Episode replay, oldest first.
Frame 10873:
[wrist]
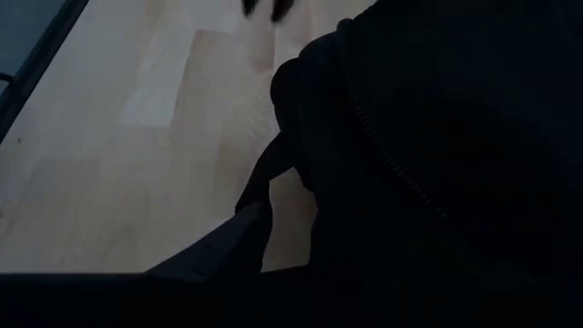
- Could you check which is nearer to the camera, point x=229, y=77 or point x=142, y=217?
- point x=142, y=217
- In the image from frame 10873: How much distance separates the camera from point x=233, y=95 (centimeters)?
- about 27.5cm
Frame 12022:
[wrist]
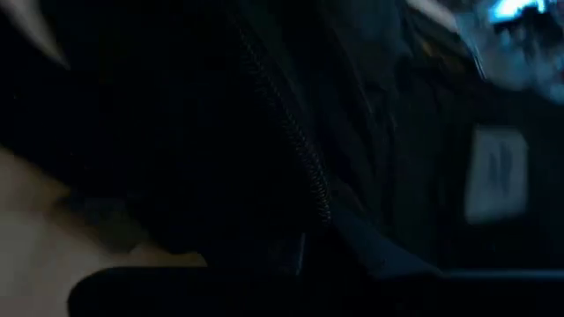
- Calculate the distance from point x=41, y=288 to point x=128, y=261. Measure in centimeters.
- about 4.3cm
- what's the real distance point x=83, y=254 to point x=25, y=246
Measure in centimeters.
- about 2.8cm
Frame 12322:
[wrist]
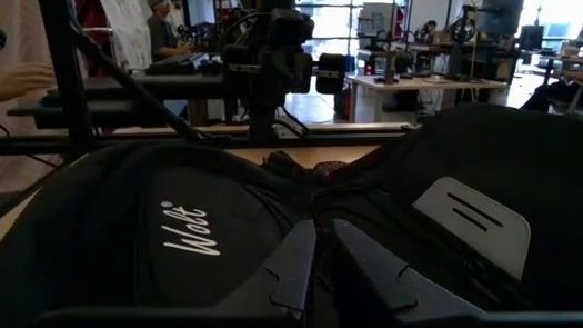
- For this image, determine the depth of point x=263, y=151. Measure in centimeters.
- about 75.4cm
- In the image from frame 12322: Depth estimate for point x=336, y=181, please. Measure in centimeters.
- about 41.8cm
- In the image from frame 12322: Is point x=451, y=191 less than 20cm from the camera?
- nope
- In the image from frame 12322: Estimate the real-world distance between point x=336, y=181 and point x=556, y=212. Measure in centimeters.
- about 21.4cm
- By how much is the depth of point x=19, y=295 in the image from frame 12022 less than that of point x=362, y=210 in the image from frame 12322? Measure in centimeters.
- 20.6cm
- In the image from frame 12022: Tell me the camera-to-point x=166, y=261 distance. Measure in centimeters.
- about 18.8cm
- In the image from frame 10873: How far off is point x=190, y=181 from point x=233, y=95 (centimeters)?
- about 9.5cm
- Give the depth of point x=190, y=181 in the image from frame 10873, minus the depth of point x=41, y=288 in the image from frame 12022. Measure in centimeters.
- 6.9cm
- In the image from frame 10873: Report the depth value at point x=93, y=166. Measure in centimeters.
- about 22.1cm
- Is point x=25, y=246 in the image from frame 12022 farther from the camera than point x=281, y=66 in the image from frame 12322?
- nope
